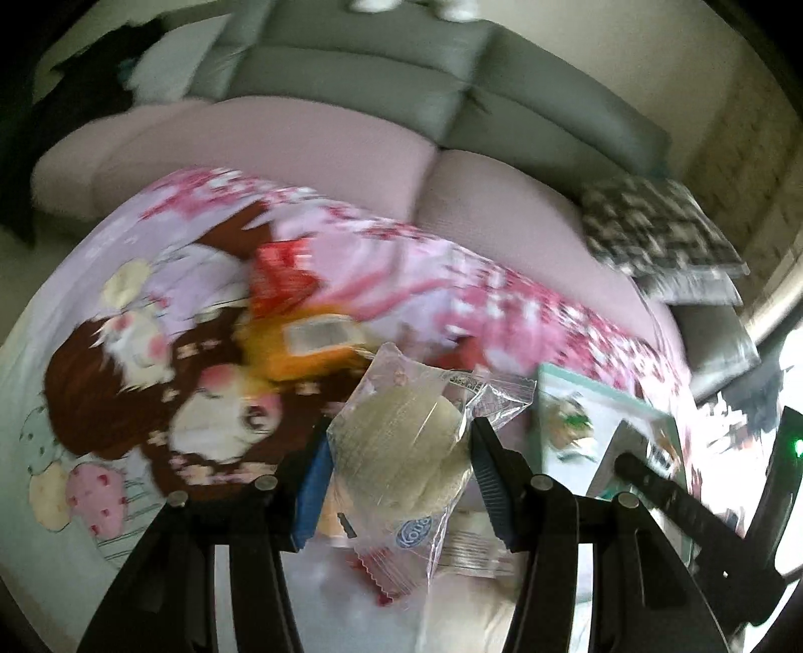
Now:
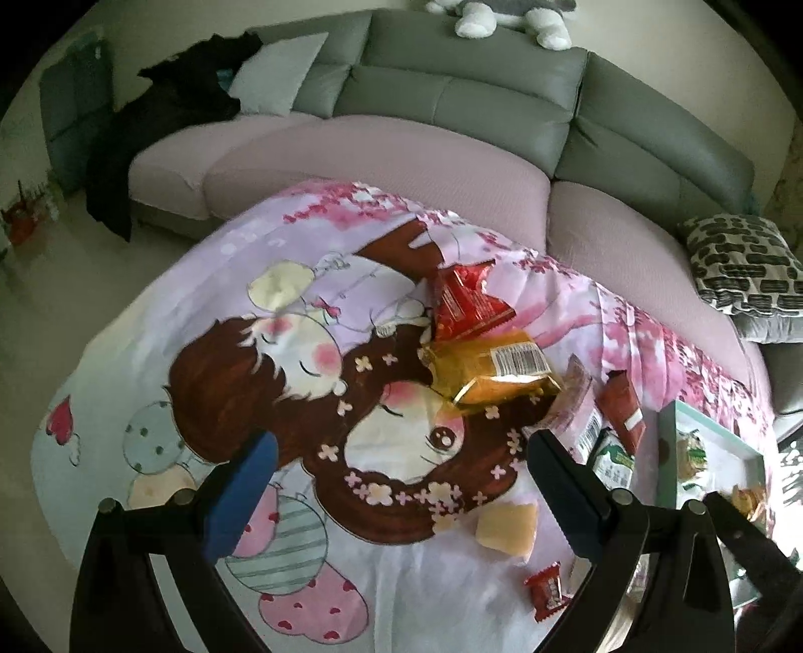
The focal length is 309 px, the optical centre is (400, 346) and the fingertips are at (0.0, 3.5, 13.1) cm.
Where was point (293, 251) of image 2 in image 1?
[142, 248]
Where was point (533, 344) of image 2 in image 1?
[341, 316]
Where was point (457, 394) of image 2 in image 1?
[265, 372]
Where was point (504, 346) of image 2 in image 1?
[300, 321]
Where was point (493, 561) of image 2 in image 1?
[317, 542]
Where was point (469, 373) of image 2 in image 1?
[270, 352]
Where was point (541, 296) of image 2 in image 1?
[382, 264]
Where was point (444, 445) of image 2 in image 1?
[256, 424]
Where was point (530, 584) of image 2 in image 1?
[361, 567]
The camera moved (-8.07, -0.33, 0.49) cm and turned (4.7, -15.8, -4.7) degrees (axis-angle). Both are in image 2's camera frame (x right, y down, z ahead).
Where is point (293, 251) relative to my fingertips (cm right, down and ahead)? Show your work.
In image 1: (142, 248)
Lens distortion: too large to triangulate
Depth ≈ 29.7 cm
Right of the camera ≈ -11.1 cm
Down from the camera ≈ -9.8 cm
From the fingertips = (right, down, depth) - fingertips = (-11.1, -9.8, 29.7) - (0.0, 3.5, 13.1) = (-11.1, -13.3, 16.6) cm
Would the fingertips close on that exact spot? no
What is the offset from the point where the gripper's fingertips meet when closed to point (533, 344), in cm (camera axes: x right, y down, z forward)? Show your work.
In image 1: (341, 316)
Lens distortion: too large to triangulate
Depth ≈ 21.1 cm
Right of the camera ≈ 9.7 cm
Down from the camera ≈ -0.1 cm
From the fingertips = (right, down, depth) - fingertips = (9.7, -0.1, 21.1) - (0.0, 3.5, 13.1) = (9.7, -3.6, 8.0) cm
Would the fingertips close on that exact spot? no
